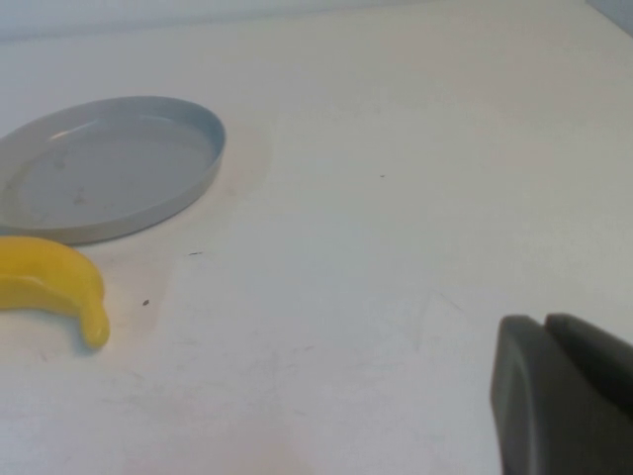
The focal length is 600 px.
<question>Give me the depth of the spot at pixel <406, 457>. (Unit: m)</question>
<answer>0.262 metres</answer>
<question>What's the distance to the spot at pixel <141, 356> from the camera position, in m?</question>
<answer>0.319 metres</answer>
<question>How far back from the lens is the spot at pixel <378, 388>, in m?</question>
<answer>0.292 metres</answer>
<question>Depth to the spot at pixel <341, 382>, please. (Unit: m)</question>
<answer>0.296 metres</answer>
<question>How far does the spot at pixel <195, 445> lie from the point of view of this shot, in m?</question>
<answer>0.274 metres</answer>
<question>From the camera, how far is the spot at pixel <464, 294>, in m?</question>
<answer>0.340 metres</answer>
